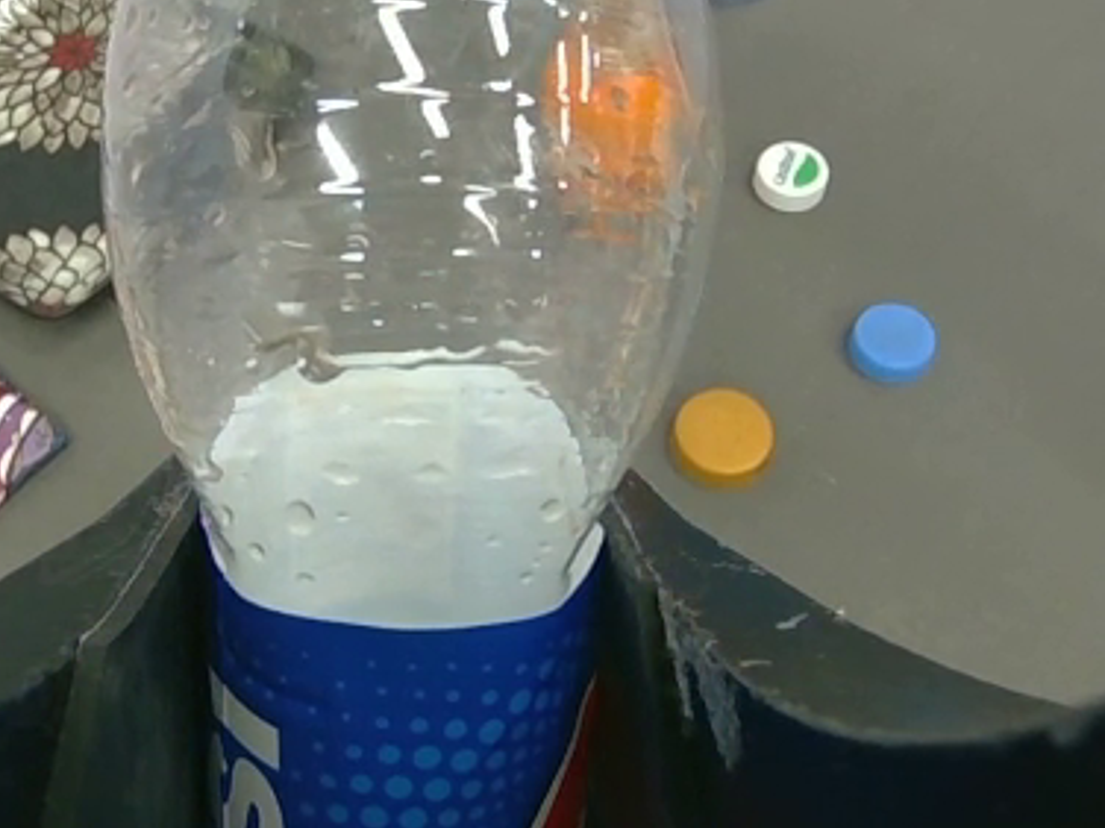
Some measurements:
**Which horizontal direction should the blue cap at column 894, row 336 be moved so that it is in the centre of the image, not off to one side?**
Left

**Is the gripper opening of 1 cm too narrow to fit around the blue cap at column 894, row 336?**
Yes

